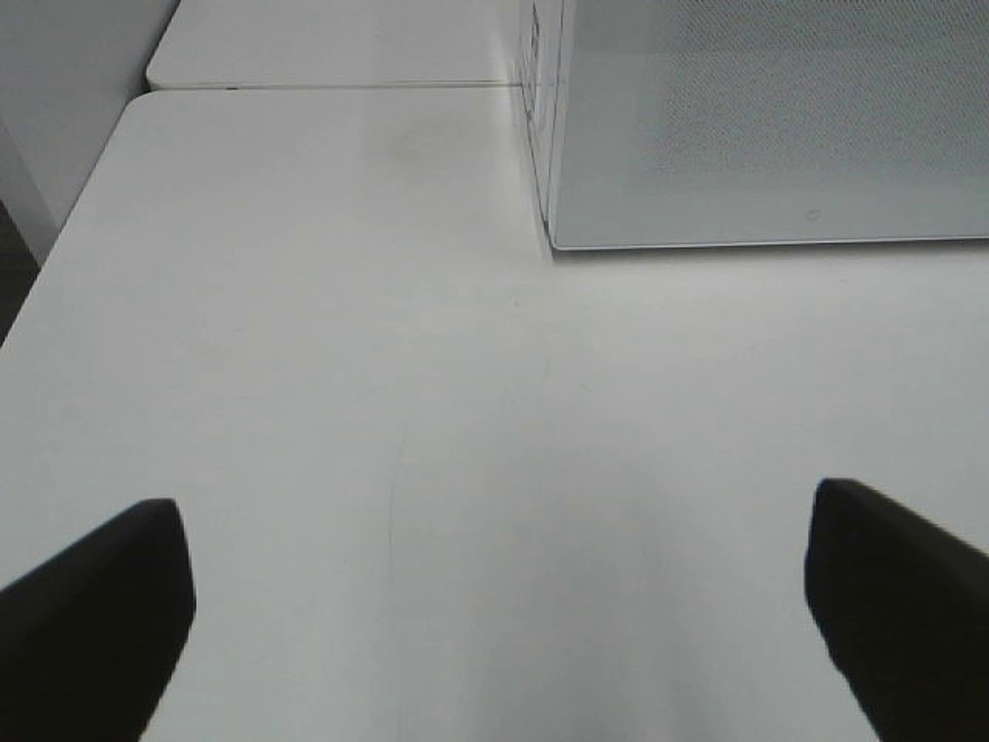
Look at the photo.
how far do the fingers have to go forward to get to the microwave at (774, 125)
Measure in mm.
382 millimetres
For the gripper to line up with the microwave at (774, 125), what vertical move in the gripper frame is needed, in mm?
27 millimetres up
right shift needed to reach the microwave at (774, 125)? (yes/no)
yes
